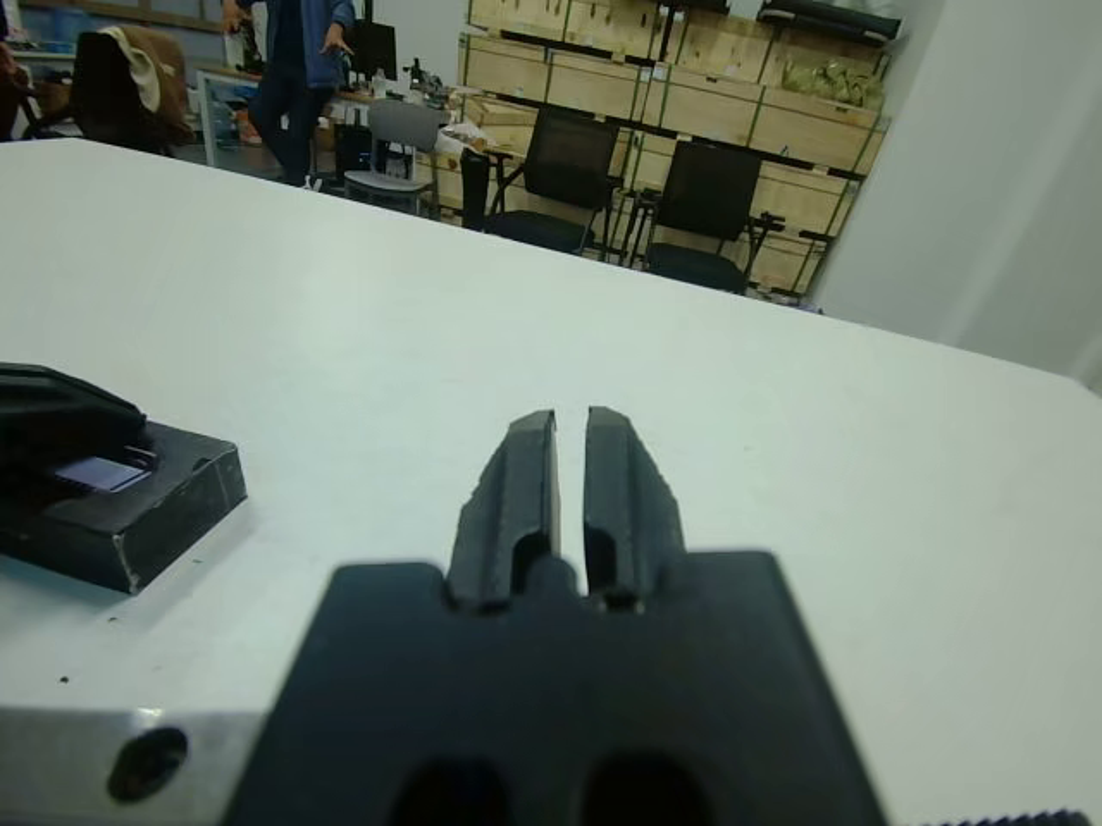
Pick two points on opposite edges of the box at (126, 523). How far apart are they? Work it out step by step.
Real span ~ 4.6 cm
Opposite edges: (102, 457), (148, 582)
Span in pixels = sqrt((148 - 102)**2 + (582 - 457)**2) = 133 px
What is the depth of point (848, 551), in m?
0.255
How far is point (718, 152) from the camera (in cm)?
302.0
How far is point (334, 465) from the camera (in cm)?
23.2
